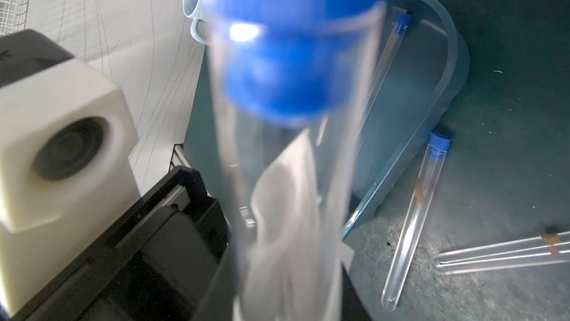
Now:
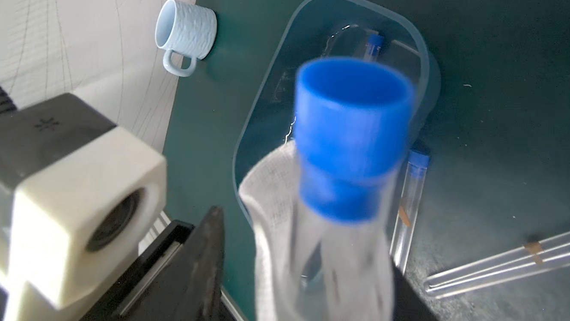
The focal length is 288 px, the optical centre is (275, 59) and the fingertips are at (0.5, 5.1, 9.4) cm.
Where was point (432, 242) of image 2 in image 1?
[446, 222]
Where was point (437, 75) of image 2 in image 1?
[466, 59]
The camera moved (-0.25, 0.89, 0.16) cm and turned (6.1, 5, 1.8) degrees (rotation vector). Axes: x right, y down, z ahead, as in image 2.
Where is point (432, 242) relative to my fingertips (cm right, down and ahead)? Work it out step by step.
Match in image 1: (446, 222)
Lens distortion: small
Without the rotation = (446, 222) rotated by (-6.1, -5, -1.8) degrees = (429, 250)
Disparity in y = 250 - 242 = 8 px, too small to triangulate
Depth by eye ~ 24.0 cm
Right of the camera ~ 13.1 cm
Down from the camera ~ 14.3 cm
Offset = (right, down, depth) - fingertips = (13.1, 14.3, 24.0) - (0.5, 5.1, 9.4) = (12.6, 9.2, 14.6) cm
Between the fingers? no
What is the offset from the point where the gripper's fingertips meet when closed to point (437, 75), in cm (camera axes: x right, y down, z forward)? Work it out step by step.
Match in image 1: (466, 59)
Lens distortion: small
Without the rotation = (466, 59) rotated by (-6.1, -5, -1.8) degrees = (433, 84)
Disparity in y = 84 - 75 = 9 px, too small to triangulate
Depth by eye ~ 24.1 cm
Right of the camera = (x - centre x) * depth / focal length = (437 - 275) * 24.1 / 288 = 13.6 cm
Down from the camera = (y - centre y) * depth / focal length = (75 - 59) * 24.1 / 288 = 1.3 cm
Offset = (right, down, depth) - fingertips = (13.6, 1.3, 24.1) - (0.5, 5.1, 9.4) = (13.1, -3.8, 14.7) cm
Between the fingers? no
